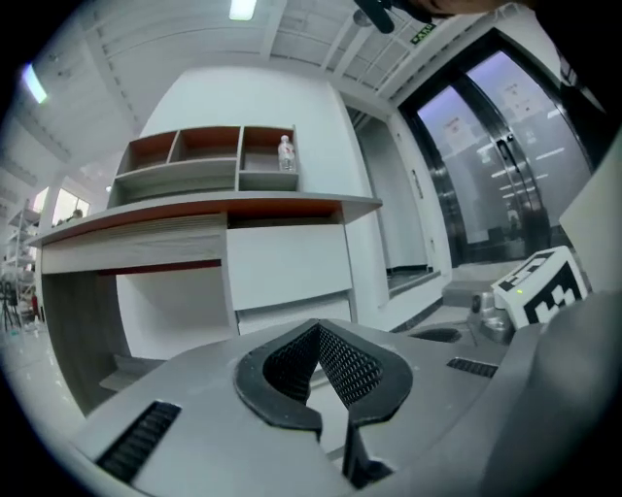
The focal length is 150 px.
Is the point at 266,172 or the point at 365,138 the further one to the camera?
the point at 365,138

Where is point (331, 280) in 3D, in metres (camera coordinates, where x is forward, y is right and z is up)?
(0.244, 0.029, -0.054)

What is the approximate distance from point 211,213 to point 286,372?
23.3 cm

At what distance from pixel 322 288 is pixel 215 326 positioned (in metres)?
0.50

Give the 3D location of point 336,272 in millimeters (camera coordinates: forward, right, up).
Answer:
(249, 38, -42)

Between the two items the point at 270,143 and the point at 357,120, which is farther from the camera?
the point at 357,120

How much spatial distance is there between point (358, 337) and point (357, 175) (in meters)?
0.99

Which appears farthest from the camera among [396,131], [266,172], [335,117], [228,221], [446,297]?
[396,131]

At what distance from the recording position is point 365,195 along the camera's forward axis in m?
0.86

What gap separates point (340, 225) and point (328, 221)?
48 mm

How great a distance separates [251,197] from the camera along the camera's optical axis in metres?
0.19

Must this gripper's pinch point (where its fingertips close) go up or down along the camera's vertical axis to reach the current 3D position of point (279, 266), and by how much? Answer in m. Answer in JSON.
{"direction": "up", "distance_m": 0.025}

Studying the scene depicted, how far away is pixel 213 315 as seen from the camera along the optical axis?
46.2 centimetres

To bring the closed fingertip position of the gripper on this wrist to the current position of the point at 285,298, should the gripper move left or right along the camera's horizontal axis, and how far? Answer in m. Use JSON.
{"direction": "left", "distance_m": 0.053}

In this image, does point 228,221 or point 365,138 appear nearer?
point 228,221

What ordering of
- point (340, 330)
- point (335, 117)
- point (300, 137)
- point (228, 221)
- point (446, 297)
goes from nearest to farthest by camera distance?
point (340, 330)
point (228, 221)
point (300, 137)
point (335, 117)
point (446, 297)

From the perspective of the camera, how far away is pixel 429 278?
1.06 meters

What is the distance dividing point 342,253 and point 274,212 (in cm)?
13.9

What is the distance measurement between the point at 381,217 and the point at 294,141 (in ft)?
5.79

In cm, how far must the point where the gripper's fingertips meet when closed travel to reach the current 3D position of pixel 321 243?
15.0

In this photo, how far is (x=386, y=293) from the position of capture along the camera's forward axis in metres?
0.84

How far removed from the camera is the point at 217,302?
47.3cm

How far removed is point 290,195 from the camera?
0.681ft

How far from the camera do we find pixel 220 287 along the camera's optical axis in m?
0.48

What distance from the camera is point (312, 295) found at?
22.9 centimetres

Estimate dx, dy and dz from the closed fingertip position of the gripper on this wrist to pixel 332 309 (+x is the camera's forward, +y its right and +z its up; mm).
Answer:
(147, 25, -59)

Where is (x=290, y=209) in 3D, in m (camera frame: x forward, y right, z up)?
(0.245, -0.042, 0.066)
